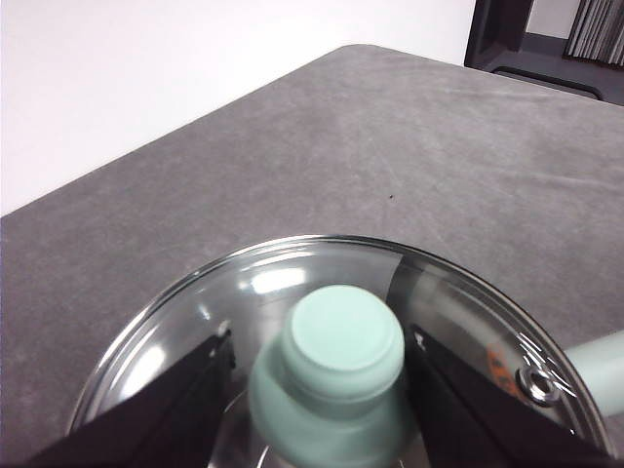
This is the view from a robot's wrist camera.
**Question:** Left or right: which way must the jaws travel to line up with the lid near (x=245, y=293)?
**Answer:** left

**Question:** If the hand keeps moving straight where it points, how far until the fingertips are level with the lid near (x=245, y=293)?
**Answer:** ~5.3 centimetres

